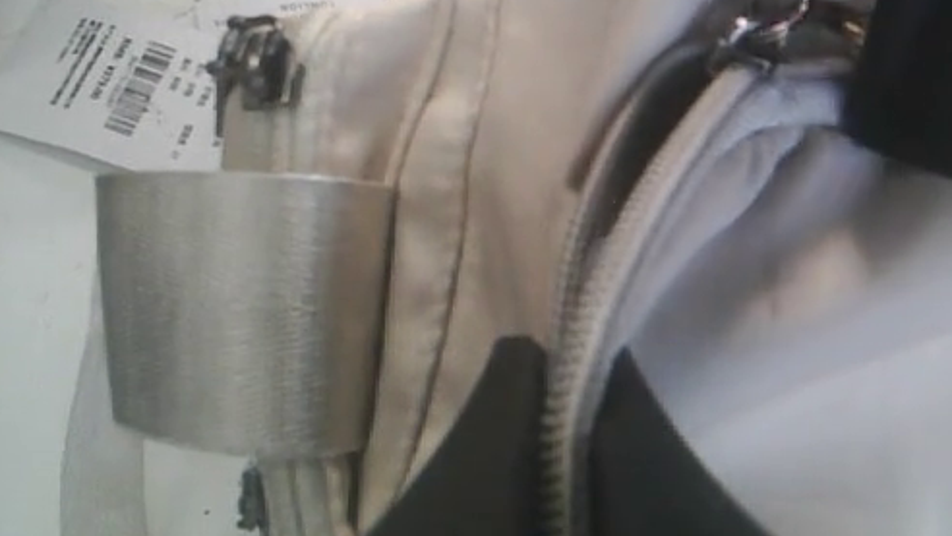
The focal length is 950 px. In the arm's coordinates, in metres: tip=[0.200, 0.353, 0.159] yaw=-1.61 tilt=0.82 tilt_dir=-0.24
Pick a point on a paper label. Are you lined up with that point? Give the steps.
Paper label: pixel (99, 68)
Spot straight below the gripper: (423, 525)
Error right in the image ~ -0.102 m
Error up in the image ~ 0.122 m
Image right, in the arm's axes = (cos(yaw), sin(yaw)) = (cos(-1.61), sin(-1.61)) = (-0.039, -0.999)
Image up, in the arm's axes = (-sin(yaw), cos(yaw)) = (0.999, -0.039)
Move = error right * image right + error up * image up = -0.102 * (-0.039, -0.999) + 0.122 * (0.999, -0.039) = (0.126, 0.097) m
Goal = tip + move = (0.200, 0.353) + (0.126, 0.097) = (0.326, 0.450) m
Distance to move = sqrt(0.126**2 + 0.097**2) = 0.159 m
Lined up (within 0.02 m)? 0.159 >= 0.02, so no
